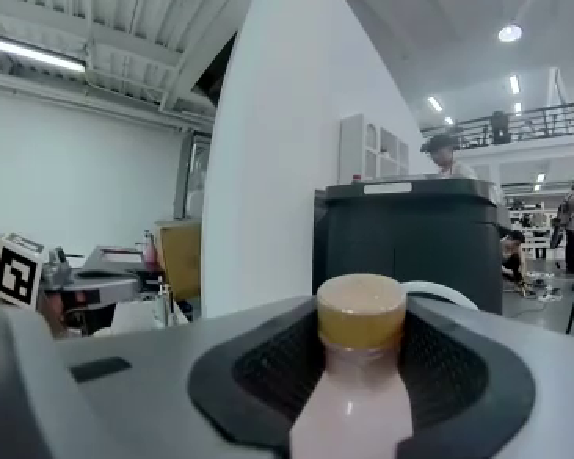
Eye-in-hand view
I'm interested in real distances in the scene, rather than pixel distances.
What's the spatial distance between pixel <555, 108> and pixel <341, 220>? 5.76 metres
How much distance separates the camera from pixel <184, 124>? 3.52 metres
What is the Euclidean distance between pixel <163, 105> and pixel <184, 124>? 0.48 metres
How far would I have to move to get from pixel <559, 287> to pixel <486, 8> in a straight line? 4.88 metres
